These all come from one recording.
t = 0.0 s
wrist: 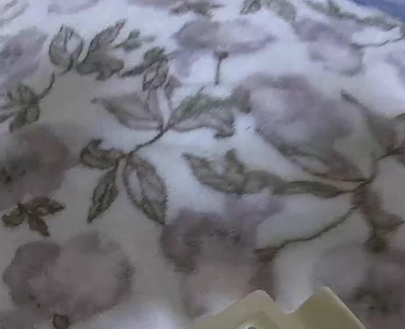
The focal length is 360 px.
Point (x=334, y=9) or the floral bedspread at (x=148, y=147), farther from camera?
point (x=334, y=9)
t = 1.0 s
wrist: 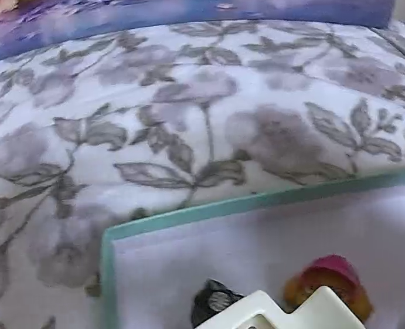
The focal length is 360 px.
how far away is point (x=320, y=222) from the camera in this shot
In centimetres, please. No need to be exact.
22 centimeters
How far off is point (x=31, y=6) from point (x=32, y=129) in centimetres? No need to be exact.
16 centimeters
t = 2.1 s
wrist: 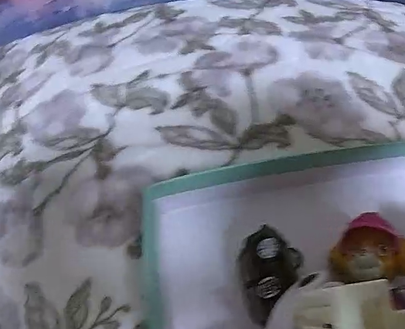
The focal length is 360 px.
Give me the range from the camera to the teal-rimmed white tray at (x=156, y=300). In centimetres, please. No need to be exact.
17 centimeters
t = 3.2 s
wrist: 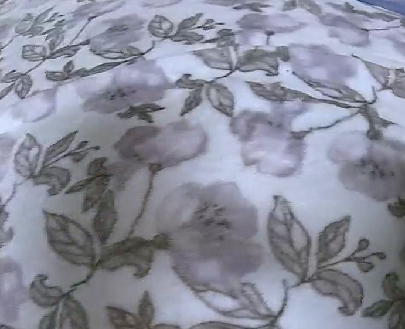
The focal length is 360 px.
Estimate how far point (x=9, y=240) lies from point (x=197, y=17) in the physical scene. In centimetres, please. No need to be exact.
27 centimeters
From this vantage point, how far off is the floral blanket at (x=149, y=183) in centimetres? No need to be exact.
24 centimeters
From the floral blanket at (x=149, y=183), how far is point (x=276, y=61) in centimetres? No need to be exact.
15 centimeters
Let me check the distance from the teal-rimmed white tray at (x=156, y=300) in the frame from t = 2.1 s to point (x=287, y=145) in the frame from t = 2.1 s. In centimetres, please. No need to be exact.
13 centimeters
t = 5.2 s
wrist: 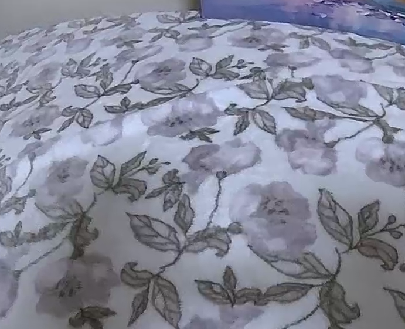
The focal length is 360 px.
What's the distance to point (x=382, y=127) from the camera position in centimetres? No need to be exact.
32 centimeters
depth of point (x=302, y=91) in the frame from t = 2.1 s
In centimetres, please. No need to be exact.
27 centimeters
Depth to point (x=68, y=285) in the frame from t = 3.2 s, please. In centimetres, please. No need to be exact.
21 centimeters
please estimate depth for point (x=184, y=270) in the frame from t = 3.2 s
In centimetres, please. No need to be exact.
21 centimeters
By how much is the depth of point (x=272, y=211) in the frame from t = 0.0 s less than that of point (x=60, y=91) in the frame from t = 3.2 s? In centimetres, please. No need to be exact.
12 centimeters
